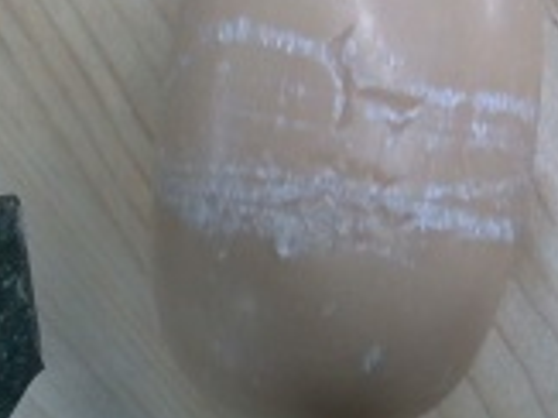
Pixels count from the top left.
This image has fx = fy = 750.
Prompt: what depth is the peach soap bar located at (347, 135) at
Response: I'd say 10.2 centimetres.

